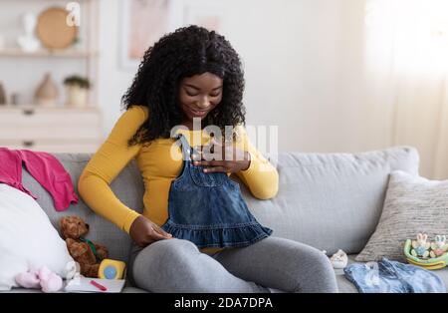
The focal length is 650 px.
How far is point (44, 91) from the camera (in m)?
4.520
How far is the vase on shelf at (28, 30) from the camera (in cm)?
451.2
